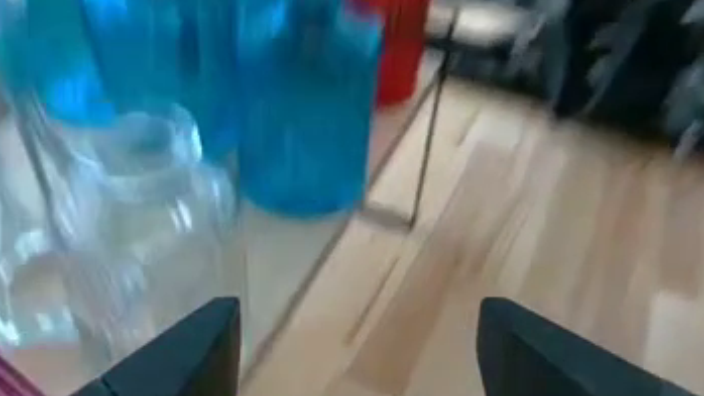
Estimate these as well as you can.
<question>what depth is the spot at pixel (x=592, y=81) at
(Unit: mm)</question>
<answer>445 mm</answer>
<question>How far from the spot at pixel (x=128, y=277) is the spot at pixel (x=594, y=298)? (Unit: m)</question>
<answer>0.372 m</answer>
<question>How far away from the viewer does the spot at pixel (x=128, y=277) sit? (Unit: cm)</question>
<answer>20.1 cm</answer>
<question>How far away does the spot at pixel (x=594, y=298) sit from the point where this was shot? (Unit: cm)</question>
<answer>47.8 cm</answer>
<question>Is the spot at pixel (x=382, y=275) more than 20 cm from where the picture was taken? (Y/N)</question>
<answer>Y</answer>
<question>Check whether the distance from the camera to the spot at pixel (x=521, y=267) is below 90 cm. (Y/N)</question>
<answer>Y</answer>
